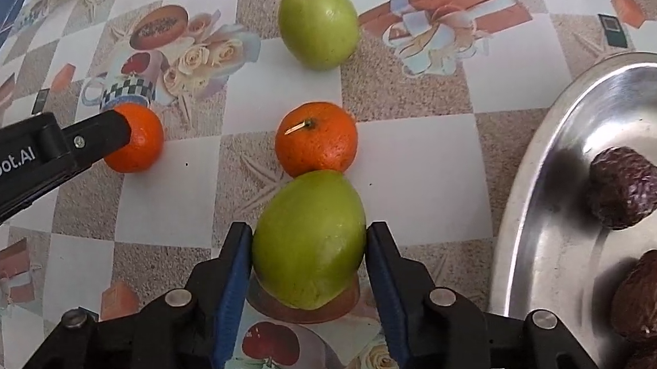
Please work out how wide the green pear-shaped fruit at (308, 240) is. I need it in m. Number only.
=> 0.046
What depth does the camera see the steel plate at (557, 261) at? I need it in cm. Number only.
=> 12.2
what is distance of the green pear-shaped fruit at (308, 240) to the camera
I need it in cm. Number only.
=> 10.8
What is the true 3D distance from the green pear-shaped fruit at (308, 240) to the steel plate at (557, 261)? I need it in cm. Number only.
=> 11.6
